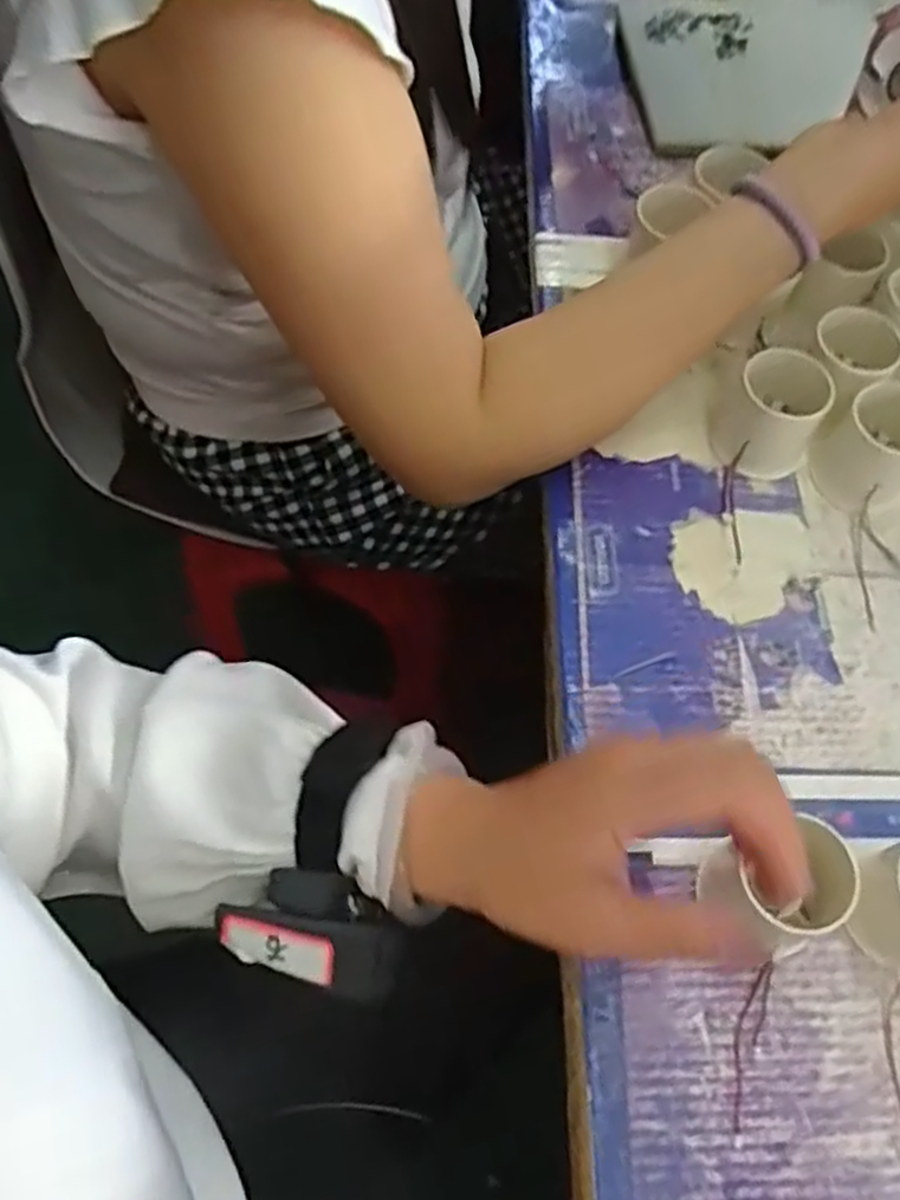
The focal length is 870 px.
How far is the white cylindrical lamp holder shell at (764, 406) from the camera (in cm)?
49.2
